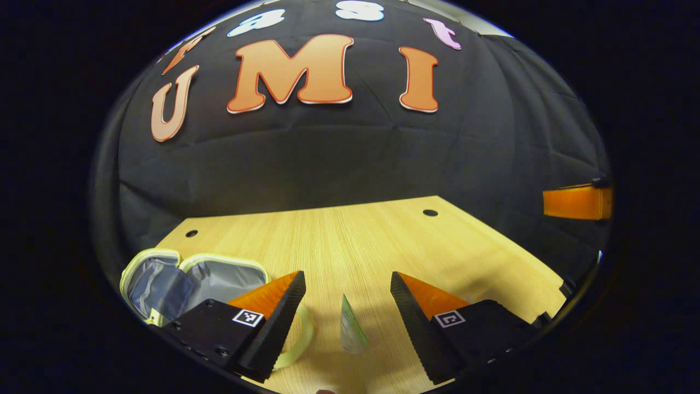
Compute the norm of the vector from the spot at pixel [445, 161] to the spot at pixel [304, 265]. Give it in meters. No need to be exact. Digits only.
0.64
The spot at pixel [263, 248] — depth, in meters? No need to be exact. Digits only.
0.40
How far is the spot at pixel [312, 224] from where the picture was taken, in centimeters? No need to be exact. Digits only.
50
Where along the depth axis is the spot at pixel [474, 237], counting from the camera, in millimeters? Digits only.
387
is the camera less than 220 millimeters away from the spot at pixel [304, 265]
no
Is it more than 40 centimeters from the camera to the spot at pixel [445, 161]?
yes
